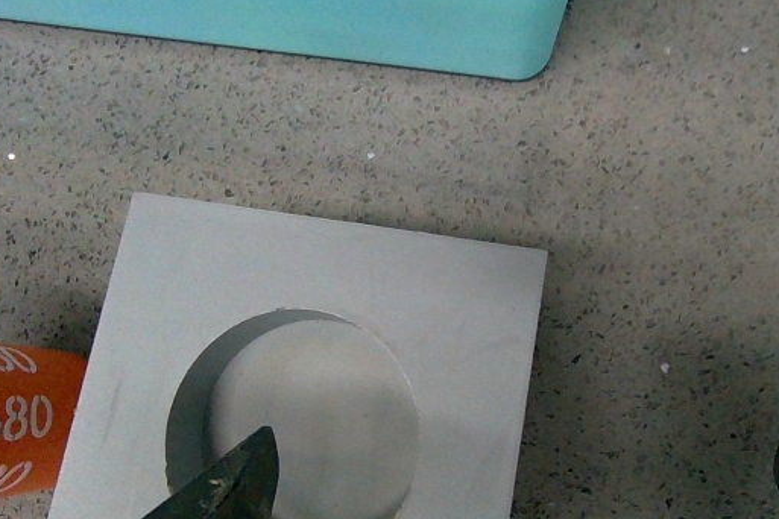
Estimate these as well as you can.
measured fingertip distance to the orange cylinder located at <31, 384>: 5.7 inches.
